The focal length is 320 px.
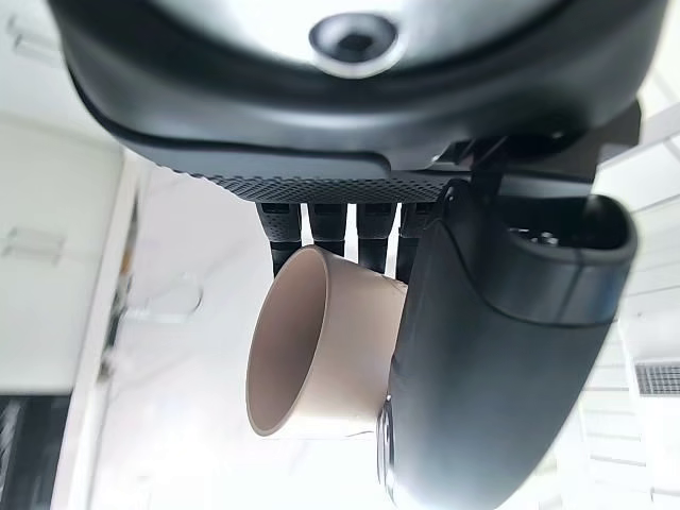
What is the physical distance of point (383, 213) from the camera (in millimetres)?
147

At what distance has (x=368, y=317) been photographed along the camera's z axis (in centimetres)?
10.7

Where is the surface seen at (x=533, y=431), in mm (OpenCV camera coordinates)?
(35, 32, 63)

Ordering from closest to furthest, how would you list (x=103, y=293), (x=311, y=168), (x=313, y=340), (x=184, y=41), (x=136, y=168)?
(x=184, y=41) < (x=311, y=168) < (x=313, y=340) < (x=103, y=293) < (x=136, y=168)

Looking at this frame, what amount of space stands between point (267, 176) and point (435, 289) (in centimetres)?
4.1

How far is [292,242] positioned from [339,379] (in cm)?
7.7

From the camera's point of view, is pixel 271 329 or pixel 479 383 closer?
pixel 479 383

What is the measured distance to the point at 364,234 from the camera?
159 mm

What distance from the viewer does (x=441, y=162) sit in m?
0.064

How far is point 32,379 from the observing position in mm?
868

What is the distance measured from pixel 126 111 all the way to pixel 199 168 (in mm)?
15

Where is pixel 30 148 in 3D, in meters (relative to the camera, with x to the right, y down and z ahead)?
(-0.996, -0.371, 0.972)

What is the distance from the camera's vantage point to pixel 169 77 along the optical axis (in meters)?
0.043

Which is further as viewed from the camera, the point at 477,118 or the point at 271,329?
the point at 271,329

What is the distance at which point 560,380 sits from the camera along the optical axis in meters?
0.058

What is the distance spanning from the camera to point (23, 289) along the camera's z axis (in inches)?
35.43

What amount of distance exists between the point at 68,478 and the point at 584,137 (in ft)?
4.080

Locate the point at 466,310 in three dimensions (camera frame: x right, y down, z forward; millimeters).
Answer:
(20, 7, 57)

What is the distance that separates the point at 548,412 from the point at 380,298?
62 mm

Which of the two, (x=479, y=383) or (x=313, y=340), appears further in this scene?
(x=313, y=340)

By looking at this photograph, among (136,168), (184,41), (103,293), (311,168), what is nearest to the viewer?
(184,41)

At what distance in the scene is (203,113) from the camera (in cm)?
4.7

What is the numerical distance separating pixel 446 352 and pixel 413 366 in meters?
0.011
